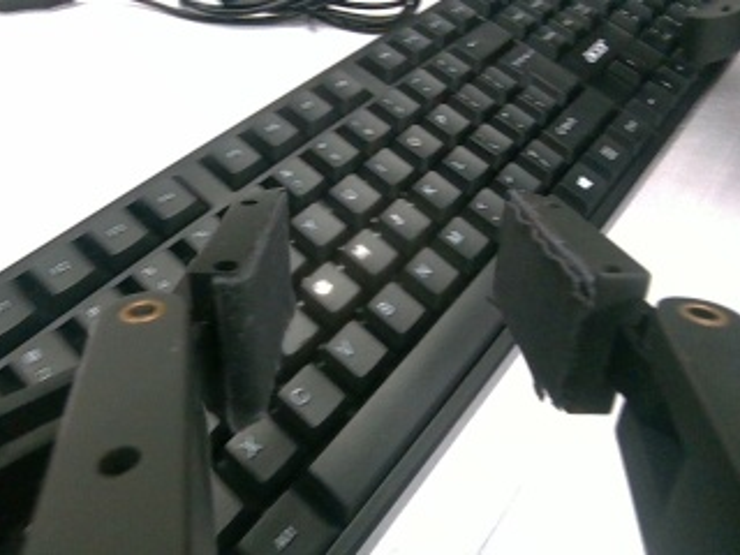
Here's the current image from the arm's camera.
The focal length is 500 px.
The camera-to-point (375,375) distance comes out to 0.148 metres.
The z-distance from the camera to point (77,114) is 0.204 metres.
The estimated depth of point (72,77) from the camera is 0.214 metres.
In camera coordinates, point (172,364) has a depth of 0.066 metres.
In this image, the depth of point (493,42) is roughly 0.234 metres.
